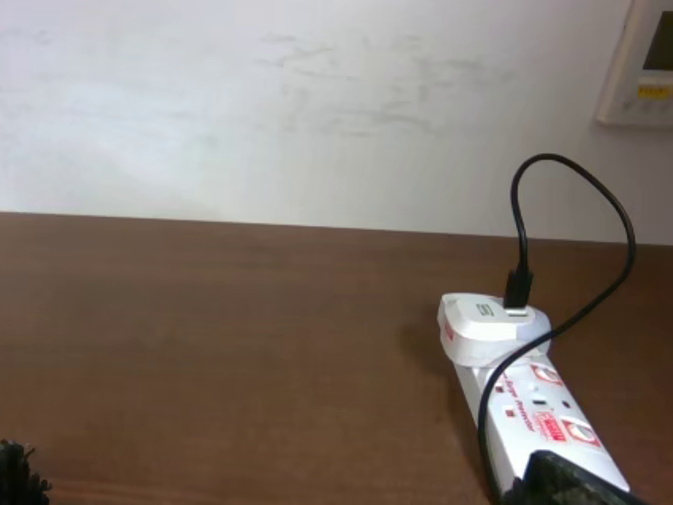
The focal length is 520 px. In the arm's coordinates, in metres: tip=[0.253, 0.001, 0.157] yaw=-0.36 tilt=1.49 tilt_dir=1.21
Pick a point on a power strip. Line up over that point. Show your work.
Power strip: at (539, 420)
Spot straight below the gripper: below the image
Gap right in the image ≈ 0.162 m
Gap up in the image ≈ 0.169 m
Image right, in the arm's axes = (cos(yaw), sin(yaw)) = (cos(-0.36), sin(-0.36)) = (0.936, -0.352)
Image up, in the arm's axes = (-sin(yaw), cos(yaw)) = (0.352, 0.936)
Move = gap right × image right + gap up × image up = 0.162 × (0.936, -0.352) + 0.169 × (0.352, 0.936) = (0.211, 0.101) m
Goal = tip + move = (0.253, 0.001) + (0.211, 0.101) = (0.464, 0.102) m
Length of the move = √(0.211² + 0.101²) = 0.234 m
Lined up before moving (within 0.02 m)? 0.234 ≥ 0.02, so no
